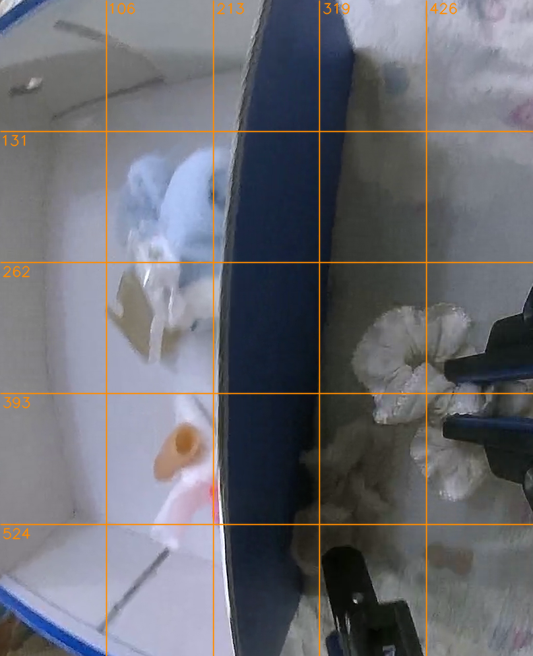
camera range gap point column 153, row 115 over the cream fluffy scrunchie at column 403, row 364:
9 centimeters
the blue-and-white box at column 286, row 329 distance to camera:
13 centimeters
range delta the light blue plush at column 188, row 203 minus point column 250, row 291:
6 centimeters
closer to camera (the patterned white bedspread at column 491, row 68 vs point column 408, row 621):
Point column 408, row 621
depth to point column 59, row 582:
23 centimeters
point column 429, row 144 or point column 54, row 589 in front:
Point column 429, row 144
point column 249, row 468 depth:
11 centimeters
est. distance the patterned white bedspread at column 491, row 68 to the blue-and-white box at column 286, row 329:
15 centimeters
